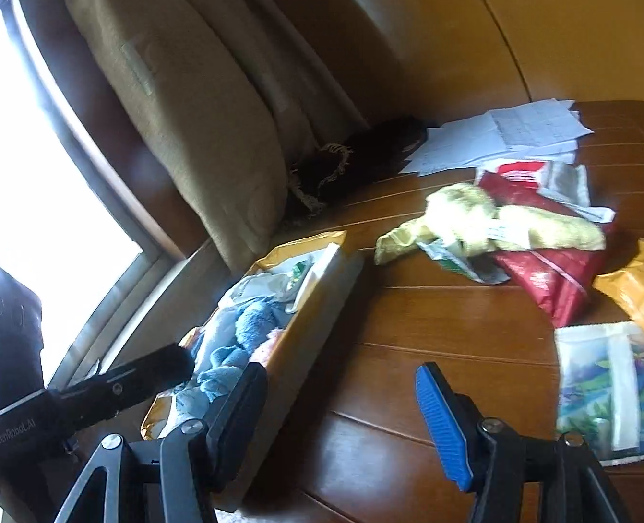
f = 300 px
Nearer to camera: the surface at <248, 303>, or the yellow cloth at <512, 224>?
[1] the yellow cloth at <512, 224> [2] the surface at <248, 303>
[1]
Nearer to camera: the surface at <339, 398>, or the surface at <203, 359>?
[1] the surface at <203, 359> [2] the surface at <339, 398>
[2]
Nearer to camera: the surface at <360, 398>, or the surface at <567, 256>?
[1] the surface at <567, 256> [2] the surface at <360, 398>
[1]
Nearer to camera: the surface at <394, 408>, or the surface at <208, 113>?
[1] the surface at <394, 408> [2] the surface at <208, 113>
[1]
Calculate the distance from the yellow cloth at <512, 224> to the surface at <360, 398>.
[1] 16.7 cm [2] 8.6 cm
[1]
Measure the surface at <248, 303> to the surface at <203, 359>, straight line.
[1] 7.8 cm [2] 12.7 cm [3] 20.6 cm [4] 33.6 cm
[1]
